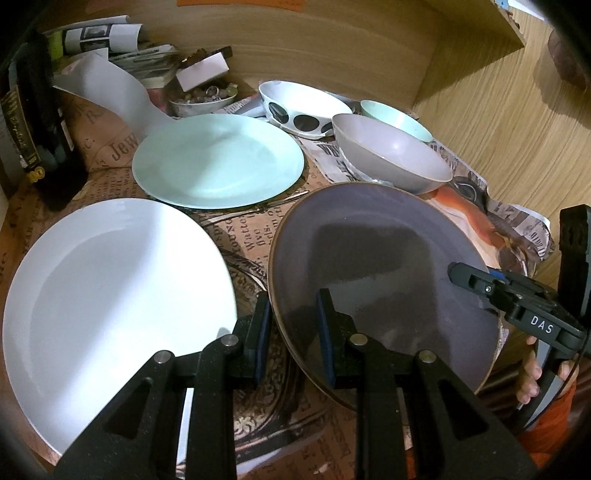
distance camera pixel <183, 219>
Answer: The camera is 5.7 inches from pixel <183, 219>.
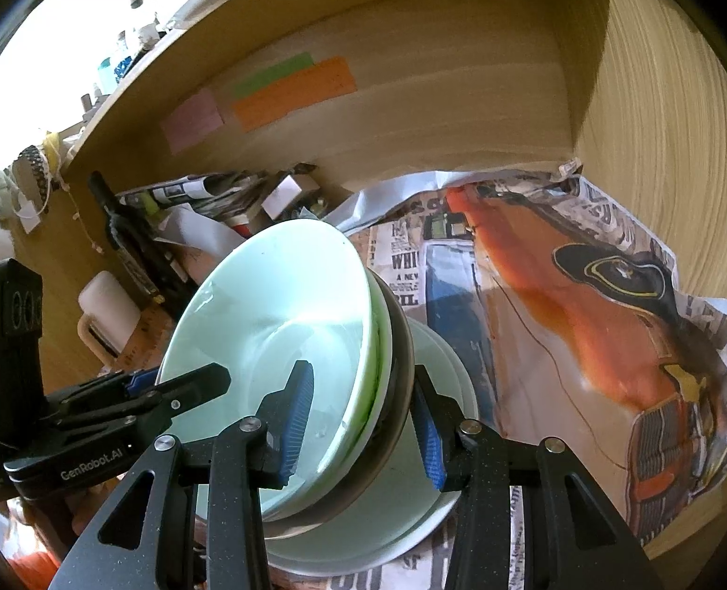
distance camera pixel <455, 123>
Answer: The camera is 13.9 inches from pixel <455, 123>.
